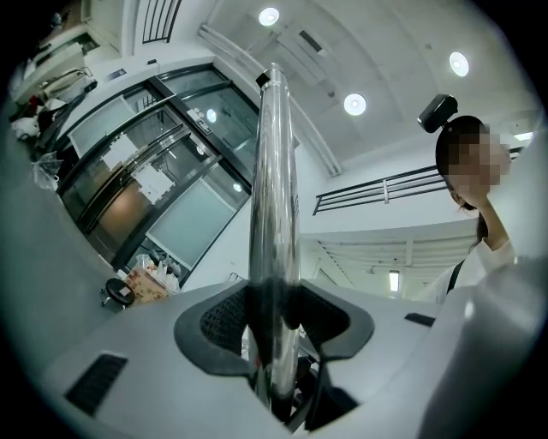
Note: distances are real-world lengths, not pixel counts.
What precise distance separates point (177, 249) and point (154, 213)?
2.168 feet

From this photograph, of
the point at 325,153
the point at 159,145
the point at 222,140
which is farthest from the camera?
the point at 325,153

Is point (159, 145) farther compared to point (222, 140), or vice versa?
point (222, 140)

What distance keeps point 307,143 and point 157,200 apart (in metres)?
3.82

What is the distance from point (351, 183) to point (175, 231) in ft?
12.45

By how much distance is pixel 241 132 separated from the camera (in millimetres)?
2676

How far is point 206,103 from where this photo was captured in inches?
86.96

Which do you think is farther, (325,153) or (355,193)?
(325,153)

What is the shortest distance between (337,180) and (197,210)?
3542 mm

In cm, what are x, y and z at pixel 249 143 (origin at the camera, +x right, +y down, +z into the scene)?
(-54.2, -172.5, 277.8)

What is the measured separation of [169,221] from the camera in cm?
168.9

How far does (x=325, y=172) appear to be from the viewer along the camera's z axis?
378.2cm

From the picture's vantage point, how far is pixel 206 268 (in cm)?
181.7

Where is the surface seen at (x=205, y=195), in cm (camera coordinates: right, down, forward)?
(-115.4, -38.6, 208.6)

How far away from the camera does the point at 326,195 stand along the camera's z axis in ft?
10.27

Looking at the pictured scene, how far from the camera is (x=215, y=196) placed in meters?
2.18

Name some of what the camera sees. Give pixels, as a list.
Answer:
- shiny metal pipe [273,171]

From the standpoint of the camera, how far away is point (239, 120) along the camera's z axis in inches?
105.12
